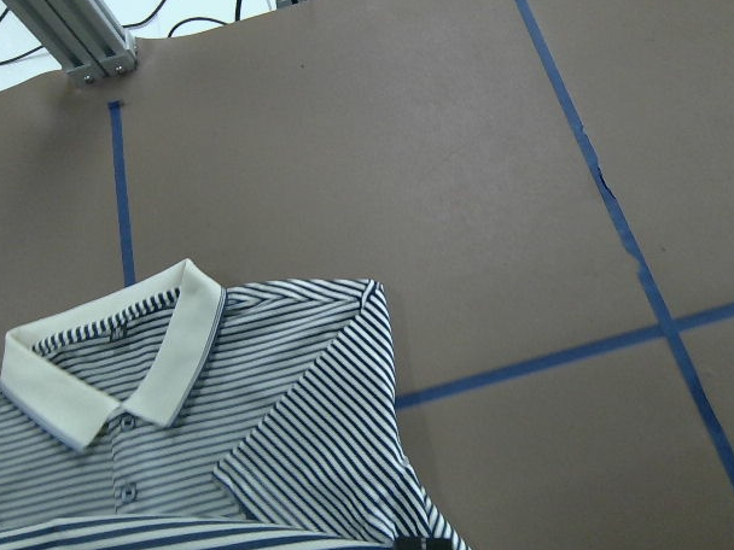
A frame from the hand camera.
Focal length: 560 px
At what distance from the camera does the spot at pixel [211, 64] appear, in cm? Return JSON. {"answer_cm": 54.3}
At what distance from the camera does the spot at pixel [130, 278] appear, in cm? Return JSON. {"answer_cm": 47.6}
At what distance from the camera does the spot at pixel [252, 29] appear, in cm? Return JSON. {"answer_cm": 55.2}
At what distance from the camera does the spot at pixel [164, 501] appear, in cm? Return JSON. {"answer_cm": 40.6}
At what distance from the camera does the spot at pixel [525, 454] appear, in cm? Return JSON. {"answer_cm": 38.7}
At what distance from the camera does the spot at pixel [496, 373] appear, in cm? Return JSON. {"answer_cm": 40.9}
